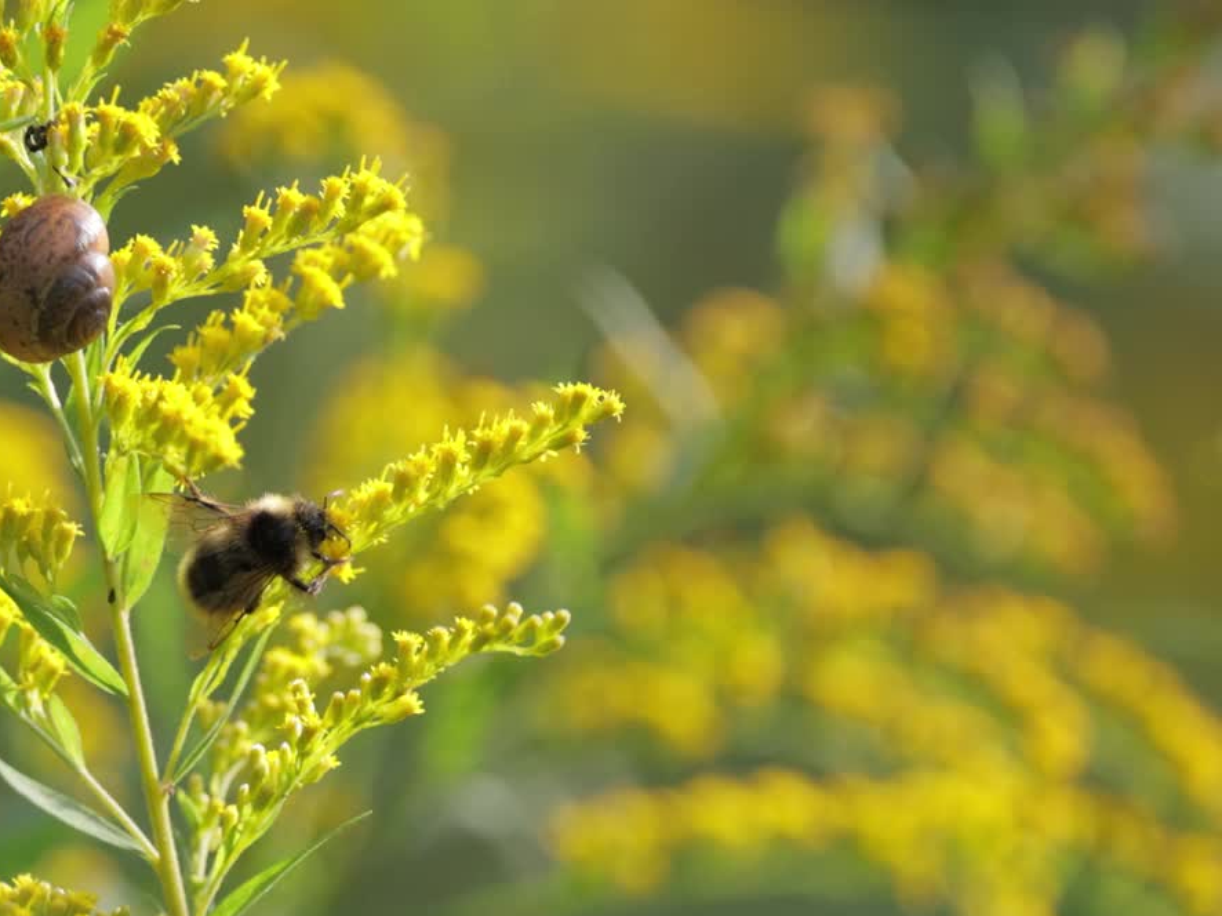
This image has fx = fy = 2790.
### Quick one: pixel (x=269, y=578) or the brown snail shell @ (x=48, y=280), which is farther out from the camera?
pixel (x=269, y=578)

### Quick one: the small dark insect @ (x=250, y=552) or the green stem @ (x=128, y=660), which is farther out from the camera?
small dark insect

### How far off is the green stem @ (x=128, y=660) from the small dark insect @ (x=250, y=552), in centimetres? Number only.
4.5

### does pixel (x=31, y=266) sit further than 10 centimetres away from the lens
yes

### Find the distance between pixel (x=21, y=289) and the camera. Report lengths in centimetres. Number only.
22.4

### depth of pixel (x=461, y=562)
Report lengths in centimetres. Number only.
39.0

